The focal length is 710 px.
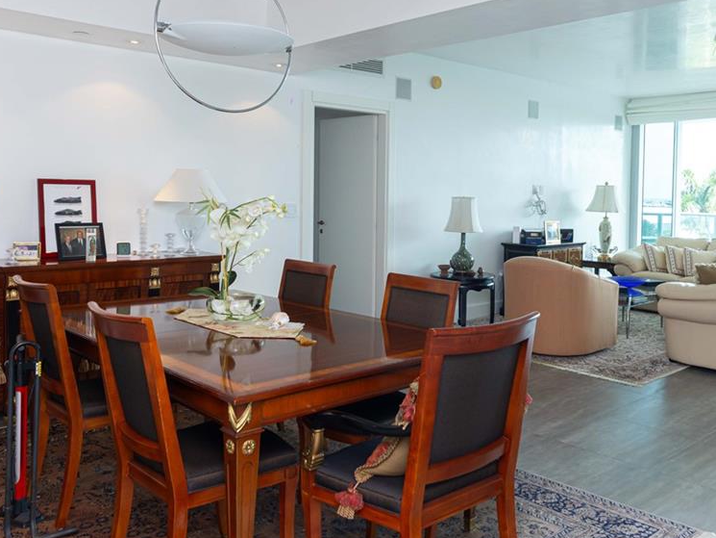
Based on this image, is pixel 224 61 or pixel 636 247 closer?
pixel 224 61

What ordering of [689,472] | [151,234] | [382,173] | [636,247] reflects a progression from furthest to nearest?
[636,247], [382,173], [151,234], [689,472]

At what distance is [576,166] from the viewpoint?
8.87 meters

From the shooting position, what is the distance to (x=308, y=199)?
19.8 feet

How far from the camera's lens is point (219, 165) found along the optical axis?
5.44 m

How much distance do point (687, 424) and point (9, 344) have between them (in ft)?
12.8

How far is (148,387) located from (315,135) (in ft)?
15.6

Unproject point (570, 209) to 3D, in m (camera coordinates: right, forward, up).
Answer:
(2.71, 8.84, 0.75)

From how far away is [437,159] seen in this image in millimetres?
7123

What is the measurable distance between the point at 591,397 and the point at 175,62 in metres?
3.67

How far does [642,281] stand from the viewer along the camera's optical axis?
22.3 feet

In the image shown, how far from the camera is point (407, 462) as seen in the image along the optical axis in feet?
6.75

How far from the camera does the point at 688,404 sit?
4417 millimetres

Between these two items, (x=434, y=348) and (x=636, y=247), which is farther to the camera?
(x=636, y=247)

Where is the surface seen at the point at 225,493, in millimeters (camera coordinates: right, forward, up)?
(-400, 2232, -688)

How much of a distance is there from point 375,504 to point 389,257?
477 centimetres

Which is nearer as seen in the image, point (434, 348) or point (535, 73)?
point (434, 348)

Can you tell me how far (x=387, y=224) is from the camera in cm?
673

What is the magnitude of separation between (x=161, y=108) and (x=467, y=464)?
12.7 ft

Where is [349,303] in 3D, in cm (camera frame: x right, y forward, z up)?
(-6, 718, -35)

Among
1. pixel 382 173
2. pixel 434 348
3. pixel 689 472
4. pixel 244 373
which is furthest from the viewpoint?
pixel 382 173

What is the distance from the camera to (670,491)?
3.15 metres

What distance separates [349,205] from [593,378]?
3.05m
